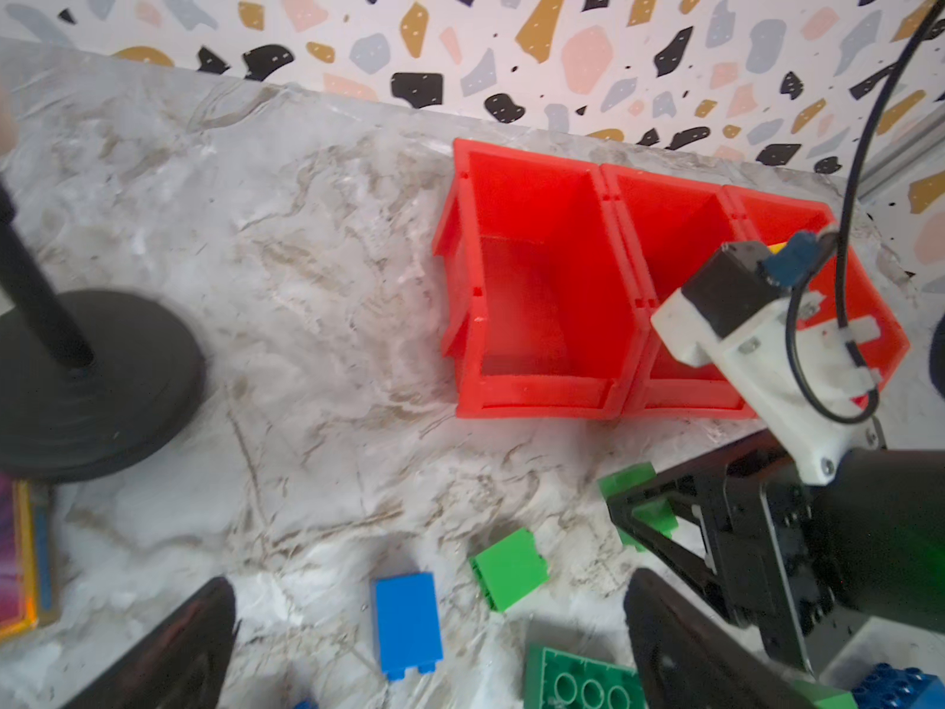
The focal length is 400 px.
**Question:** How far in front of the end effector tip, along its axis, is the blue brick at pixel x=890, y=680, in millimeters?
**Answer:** 88 mm ahead.

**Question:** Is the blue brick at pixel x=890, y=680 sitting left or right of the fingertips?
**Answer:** right

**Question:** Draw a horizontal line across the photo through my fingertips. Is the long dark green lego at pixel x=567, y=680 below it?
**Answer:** Yep.

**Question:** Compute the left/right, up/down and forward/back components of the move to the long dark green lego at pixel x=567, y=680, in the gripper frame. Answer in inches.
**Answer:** You'd move 3.1 in right, 6.0 in down and 2.5 in forward.

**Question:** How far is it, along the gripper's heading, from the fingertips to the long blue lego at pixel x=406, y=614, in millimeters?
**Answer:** That'd be 69 mm.

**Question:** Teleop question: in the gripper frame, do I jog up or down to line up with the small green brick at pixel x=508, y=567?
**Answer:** To aim directly at the small green brick at pixel x=508, y=567, the end effector must shift, in its own frame, down.

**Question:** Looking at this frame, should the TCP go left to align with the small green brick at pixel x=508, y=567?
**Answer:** Nope

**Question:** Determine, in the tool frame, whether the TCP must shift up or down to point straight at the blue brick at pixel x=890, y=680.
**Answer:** In the end effector's frame, pointing straight at the blue brick at pixel x=890, y=680 requires the gripper to move down.

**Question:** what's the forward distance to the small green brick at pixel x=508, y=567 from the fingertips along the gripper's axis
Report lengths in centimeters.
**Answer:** 10.3 cm.

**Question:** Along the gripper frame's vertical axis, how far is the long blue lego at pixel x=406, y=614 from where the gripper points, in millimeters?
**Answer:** In gripper coordinates, the vertical correction needed to align with the long blue lego at pixel x=406, y=614 is 106 mm down.

